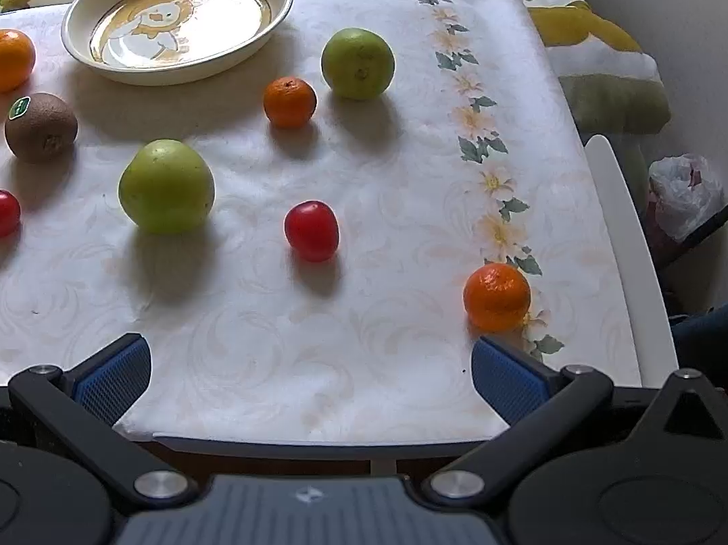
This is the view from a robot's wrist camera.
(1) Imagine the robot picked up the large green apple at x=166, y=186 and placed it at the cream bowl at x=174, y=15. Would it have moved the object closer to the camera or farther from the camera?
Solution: Farther.
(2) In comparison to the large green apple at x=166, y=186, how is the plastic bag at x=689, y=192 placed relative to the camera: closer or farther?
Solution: Farther.
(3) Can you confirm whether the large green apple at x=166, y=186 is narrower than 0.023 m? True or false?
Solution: False.
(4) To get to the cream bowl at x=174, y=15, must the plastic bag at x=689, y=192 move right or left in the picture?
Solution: Left.
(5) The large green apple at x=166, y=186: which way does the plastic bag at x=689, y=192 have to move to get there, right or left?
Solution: Left.
